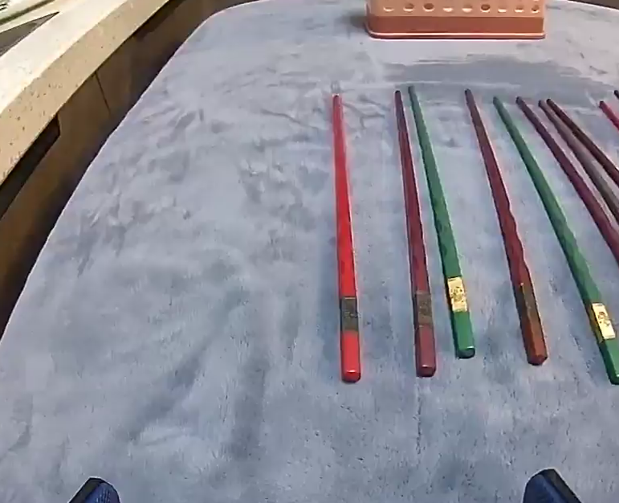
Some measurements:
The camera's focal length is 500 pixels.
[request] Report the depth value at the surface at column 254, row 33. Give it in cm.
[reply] 50.0 cm
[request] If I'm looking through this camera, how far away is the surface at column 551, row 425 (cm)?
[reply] 16.4 cm
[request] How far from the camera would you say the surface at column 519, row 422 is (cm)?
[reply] 16.7 cm
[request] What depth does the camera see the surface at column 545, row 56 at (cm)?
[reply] 40.6 cm
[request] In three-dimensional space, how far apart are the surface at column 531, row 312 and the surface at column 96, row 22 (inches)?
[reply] 17.5 in
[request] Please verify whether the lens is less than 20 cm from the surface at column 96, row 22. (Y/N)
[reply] N
